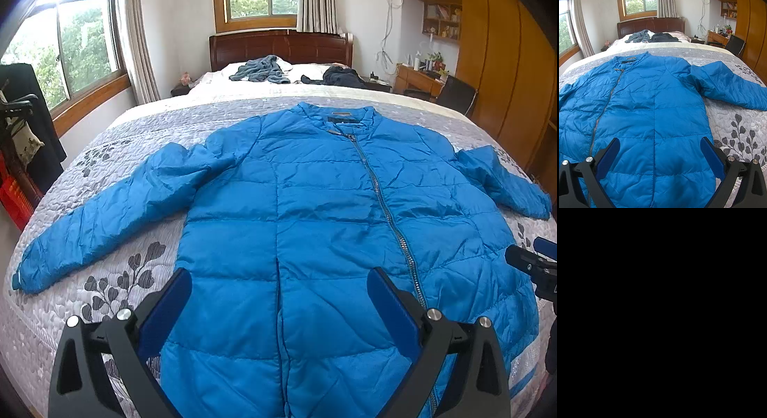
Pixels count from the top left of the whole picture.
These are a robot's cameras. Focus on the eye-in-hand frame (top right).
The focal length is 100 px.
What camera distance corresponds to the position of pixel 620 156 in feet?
0.44

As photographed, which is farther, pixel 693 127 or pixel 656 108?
pixel 656 108

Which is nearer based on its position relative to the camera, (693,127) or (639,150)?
(639,150)

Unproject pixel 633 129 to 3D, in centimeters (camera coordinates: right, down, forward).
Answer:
(-5.4, 4.6, 17.1)

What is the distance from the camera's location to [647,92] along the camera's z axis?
241mm

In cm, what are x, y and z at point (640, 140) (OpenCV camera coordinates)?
(-3.8, 6.1, 15.8)

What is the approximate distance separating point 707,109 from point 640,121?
6.24 inches

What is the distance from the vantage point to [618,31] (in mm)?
2051

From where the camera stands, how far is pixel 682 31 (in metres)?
2.12

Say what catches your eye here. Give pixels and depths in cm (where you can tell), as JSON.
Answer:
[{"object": "large blue puffer jacket", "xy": [643, 104], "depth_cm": 21.4}, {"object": "black chair", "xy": [734, 44]}, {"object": "wooden wardrobe", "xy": [757, 39]}]

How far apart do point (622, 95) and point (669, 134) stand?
0.15 metres

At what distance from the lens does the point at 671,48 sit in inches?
19.92

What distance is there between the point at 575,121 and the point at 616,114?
12.6 cm

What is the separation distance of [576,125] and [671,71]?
0.31 m

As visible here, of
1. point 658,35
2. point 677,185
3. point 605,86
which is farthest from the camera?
point 658,35

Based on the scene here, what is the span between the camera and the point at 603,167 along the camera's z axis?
0.194ft

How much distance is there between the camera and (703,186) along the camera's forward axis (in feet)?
0.33

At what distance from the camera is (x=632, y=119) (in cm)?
18.7
